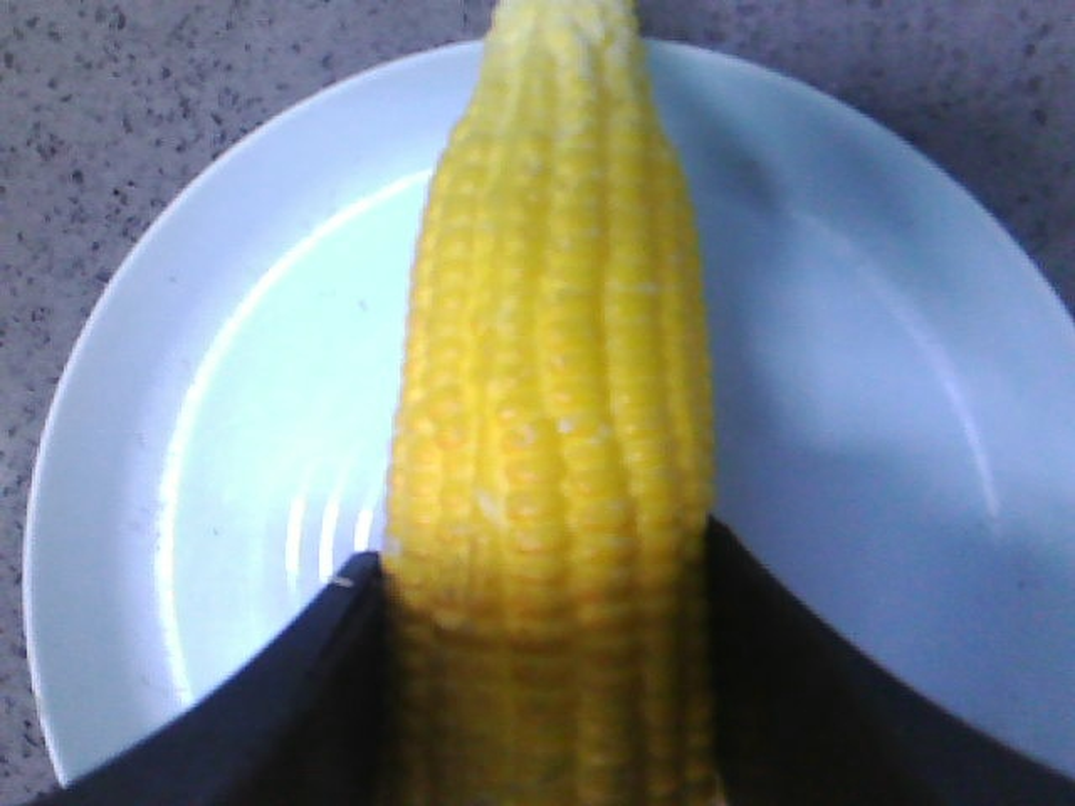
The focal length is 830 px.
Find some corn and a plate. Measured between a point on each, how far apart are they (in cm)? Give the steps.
Corn: at (550, 477), depth ≈ 9.9 cm
Plate: at (894, 348), depth ≈ 13.8 cm
Difference across the image ≈ 6.0 cm
Depth difference = 13.8 - 9.9 = 3.9 cm
Total distance = √(difference across the image² + depth difference²) = √(6.0² + 3.9²) = 7.2 cm
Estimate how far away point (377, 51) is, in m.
0.163
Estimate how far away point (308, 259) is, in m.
0.159
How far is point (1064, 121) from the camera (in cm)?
14.0
